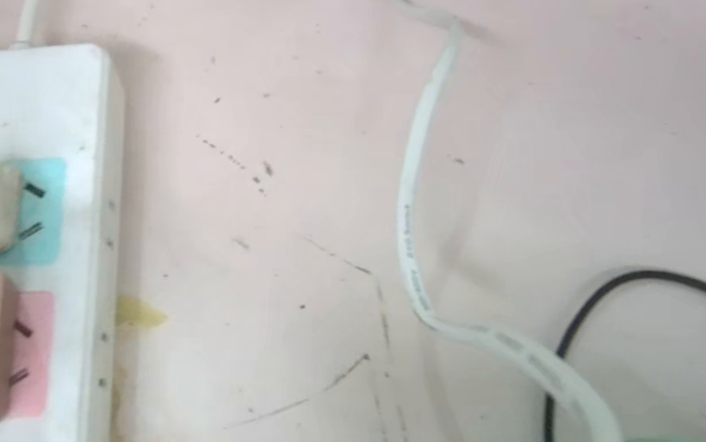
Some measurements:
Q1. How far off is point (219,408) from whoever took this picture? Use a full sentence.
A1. Measured from the camera, point (219,408) is 18.1 cm away.

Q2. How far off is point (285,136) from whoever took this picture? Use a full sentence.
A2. Measured from the camera, point (285,136) is 21.9 cm away.

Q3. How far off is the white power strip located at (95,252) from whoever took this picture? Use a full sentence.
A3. Measured from the camera, the white power strip located at (95,252) is 16.4 cm away.

